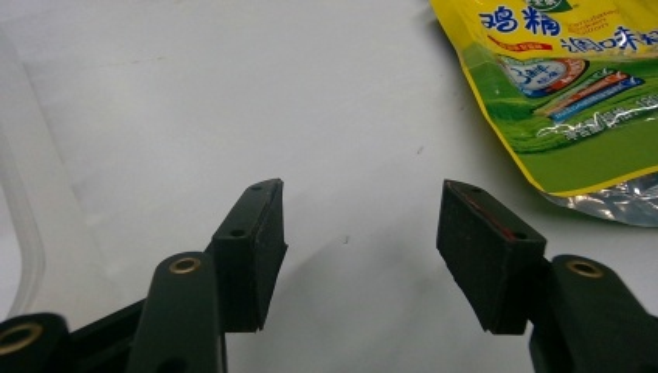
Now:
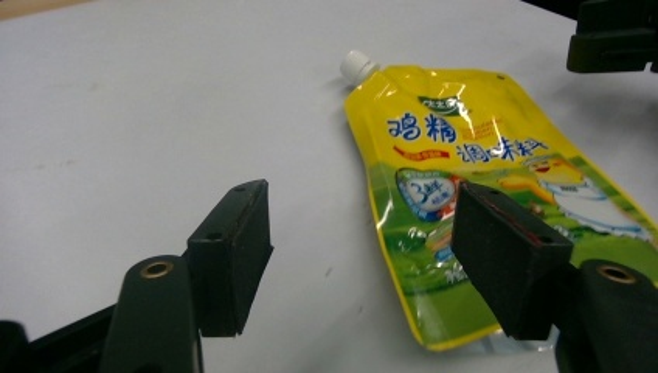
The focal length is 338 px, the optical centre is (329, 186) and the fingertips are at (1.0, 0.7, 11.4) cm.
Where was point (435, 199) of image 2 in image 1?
[541, 80]
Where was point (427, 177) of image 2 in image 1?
[528, 64]
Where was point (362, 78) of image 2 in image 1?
out of view
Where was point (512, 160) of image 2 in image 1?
[635, 49]
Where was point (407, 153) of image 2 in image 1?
[503, 44]
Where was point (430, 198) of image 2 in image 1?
[534, 79]
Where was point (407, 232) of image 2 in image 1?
[512, 104]
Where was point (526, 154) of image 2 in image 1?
[653, 43]
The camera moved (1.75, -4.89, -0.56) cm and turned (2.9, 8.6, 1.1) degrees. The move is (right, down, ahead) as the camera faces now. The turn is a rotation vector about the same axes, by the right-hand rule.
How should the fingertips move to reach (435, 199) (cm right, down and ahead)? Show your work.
Match in image 1: (541, 80)
Lens distortion: small
Without the rotation = (541, 80) rotated by (-2.9, -8.6, -1.1) degrees = (472, 103)
Parallax in y = 103 - 199 = -96 px
Pixels from centre = 103 - 186 = -83 px
Depth = (focal length · move down - pixels from centre · move ahead) / parallax = (338 · (-4.89) - (-83) · (-0.56)) / (-96) = (-1652.82 - 46.48) / (-96) = -1699.3 / (-96) = 17.7 cm
Right of the camera = (x - centre x) · depth / focal length = (435 - 329) · 17.7 / 338 = 5.6 cm
Down from the camera = (y - centre y) · depth / focal length = (199 - 186) · 17.7 / 338 = 0.7 cm
From the fingertips = (right, down, depth) - fingertips = (5.6, 0.7, 17.7) - (1.0, 0.7, 11.4) = (4.6, 0.0, 6.3) cm
Between the fingers? no
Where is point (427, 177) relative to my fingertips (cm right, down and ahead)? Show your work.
Match in image 1: (528, 64)
Lens distortion: small
Without the rotation = (528, 64) rotated by (-2.9, -8.6, -1.1) degrees = (460, 88)
Parallax in y = 88 - 177 = -89 px
Pixels from centre = 88 - 186 = -98 px
Depth = (focal length · move down - pixels from centre · move ahead) / parallax = (338 · (-4.89) - (-98) · (-0.56)) / (-89) = (-1652.82 - 54.88) / (-89) = -1707.7 / (-89) = 19.2 cm
Right of the camera = (x - centre x) · depth / focal length = (427 - 329) · 19.2 / 338 = 5.6 cm
Down from the camera = (y - centre y) · depth / focal length = (177 - 186) · 19.2 / 338 = -0.5 cm
From the fingertips = (right, down, depth) - fingertips = (5.6, -0.5, 19.2) - (1.0, 0.7, 11.4) = (4.6, -1.2, 7.8) cm
Between the fingers? no
